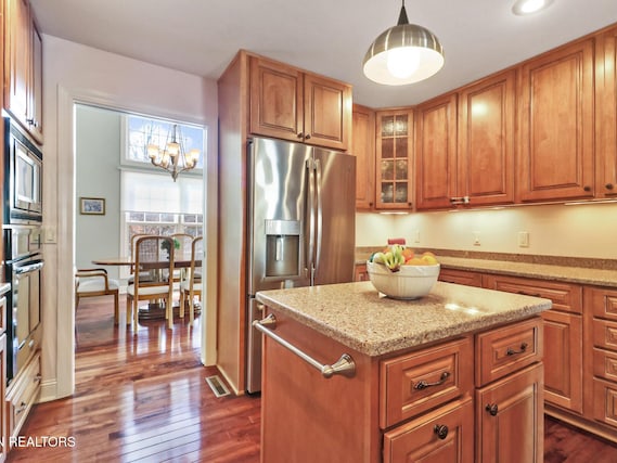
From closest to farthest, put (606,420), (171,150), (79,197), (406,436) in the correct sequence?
(406,436), (606,420), (171,150), (79,197)

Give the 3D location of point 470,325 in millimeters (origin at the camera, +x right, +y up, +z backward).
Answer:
(476, -277, -926)

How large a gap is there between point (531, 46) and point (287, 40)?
5.53ft

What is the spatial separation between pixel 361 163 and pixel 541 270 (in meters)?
1.81

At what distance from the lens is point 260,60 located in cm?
235

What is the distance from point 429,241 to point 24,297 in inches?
128

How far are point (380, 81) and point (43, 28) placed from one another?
224cm

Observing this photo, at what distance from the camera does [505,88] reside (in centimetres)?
248

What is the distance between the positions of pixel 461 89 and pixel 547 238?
1454 mm

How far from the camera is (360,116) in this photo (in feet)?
10.7

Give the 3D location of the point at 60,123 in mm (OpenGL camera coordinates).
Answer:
(-1677, 736, -2280)

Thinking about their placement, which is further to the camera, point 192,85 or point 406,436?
point 192,85

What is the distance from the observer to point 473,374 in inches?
38.2

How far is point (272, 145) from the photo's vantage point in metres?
2.29

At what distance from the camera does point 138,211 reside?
601 cm

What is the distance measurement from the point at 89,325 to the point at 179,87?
2970 millimetres

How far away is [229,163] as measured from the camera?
8.41 feet

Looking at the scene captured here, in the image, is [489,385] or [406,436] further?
[489,385]

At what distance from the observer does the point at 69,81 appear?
7.59ft

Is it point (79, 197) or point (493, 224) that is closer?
point (493, 224)

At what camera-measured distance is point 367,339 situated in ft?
2.52

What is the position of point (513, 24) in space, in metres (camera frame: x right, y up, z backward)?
(1.27, 1.28, -1.94)

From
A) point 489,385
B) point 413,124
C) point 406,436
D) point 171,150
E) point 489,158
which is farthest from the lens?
point 171,150
